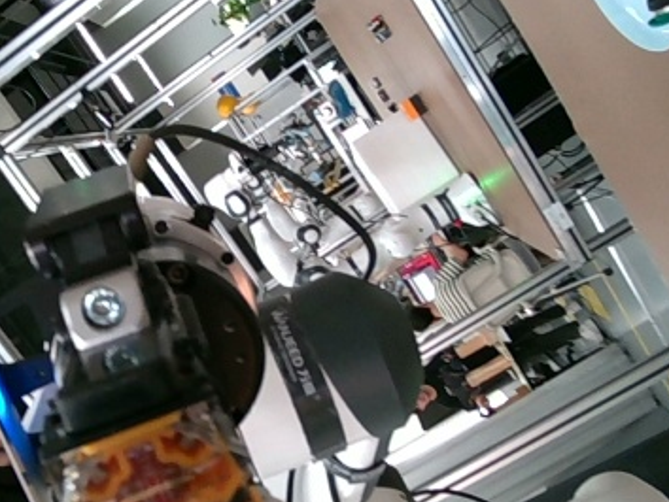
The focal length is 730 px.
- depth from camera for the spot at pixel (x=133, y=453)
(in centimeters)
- Approx. 13.6 cm
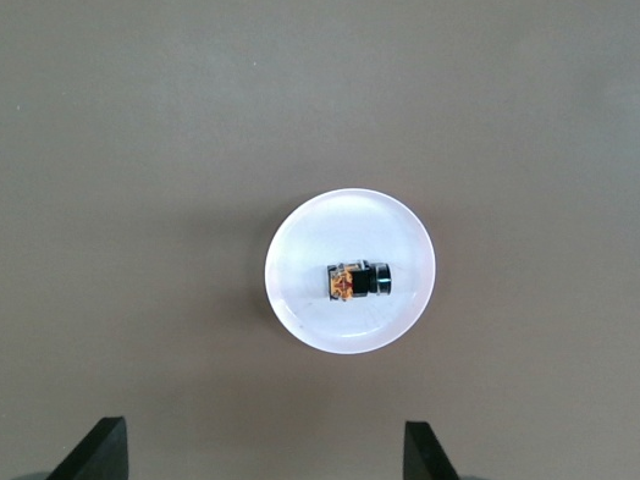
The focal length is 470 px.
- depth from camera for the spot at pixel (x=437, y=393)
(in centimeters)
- Approx. 56.5 cm
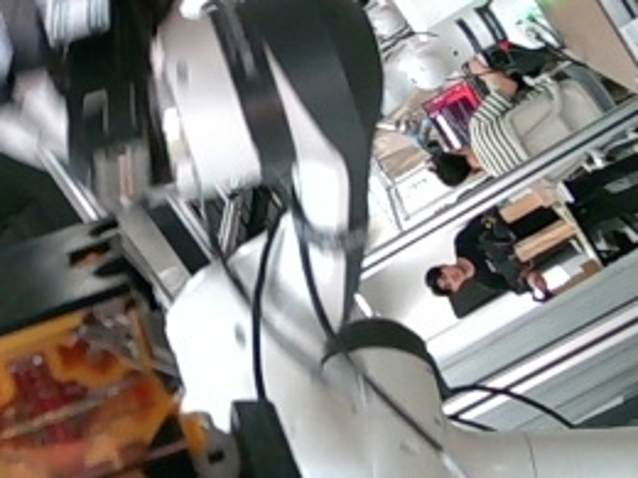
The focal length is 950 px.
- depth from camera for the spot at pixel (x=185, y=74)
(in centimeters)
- Approx. 40.4 cm
